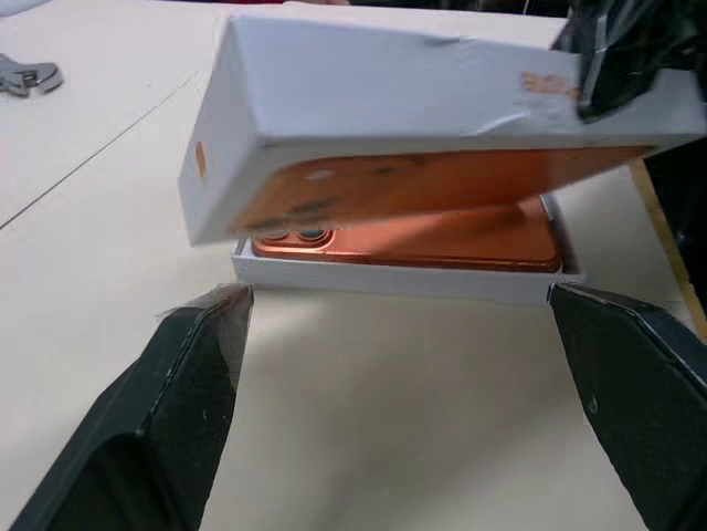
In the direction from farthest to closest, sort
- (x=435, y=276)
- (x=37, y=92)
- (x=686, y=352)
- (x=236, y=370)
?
(x=37, y=92)
(x=435, y=276)
(x=236, y=370)
(x=686, y=352)

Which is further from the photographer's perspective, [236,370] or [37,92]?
[37,92]

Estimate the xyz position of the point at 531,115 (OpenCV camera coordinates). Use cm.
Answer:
(4.9, -4.2, 11.9)

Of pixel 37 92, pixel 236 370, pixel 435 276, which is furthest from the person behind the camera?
pixel 37 92

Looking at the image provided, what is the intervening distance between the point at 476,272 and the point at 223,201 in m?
0.130

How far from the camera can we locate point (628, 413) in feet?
0.236

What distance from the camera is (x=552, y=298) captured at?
0.100 metres

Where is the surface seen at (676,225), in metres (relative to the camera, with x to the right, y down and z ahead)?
(0.206, -0.027, 0.274)

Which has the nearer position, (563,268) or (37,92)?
(563,268)

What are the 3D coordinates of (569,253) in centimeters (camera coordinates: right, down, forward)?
(11.3, -0.7, 22.7)

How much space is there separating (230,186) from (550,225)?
18.7cm

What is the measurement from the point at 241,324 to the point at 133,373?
0.032 meters

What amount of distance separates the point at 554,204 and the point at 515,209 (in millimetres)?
30

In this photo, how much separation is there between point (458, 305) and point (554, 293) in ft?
0.380

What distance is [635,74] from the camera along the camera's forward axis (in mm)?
125

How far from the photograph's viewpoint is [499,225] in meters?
0.232

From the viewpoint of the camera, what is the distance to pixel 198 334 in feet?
0.229

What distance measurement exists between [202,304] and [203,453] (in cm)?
2.5

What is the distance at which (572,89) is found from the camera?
0.125m

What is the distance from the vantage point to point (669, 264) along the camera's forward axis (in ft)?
0.805

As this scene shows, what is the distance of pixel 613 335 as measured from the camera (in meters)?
0.076

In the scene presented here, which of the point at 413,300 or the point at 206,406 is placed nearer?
the point at 206,406

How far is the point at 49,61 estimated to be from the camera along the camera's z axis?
0.425 m
